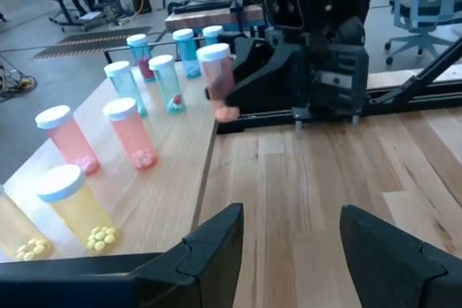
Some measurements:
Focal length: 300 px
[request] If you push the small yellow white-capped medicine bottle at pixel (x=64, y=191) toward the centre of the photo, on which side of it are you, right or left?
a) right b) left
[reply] b
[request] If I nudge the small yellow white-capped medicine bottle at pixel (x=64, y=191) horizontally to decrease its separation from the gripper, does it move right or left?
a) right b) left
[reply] a
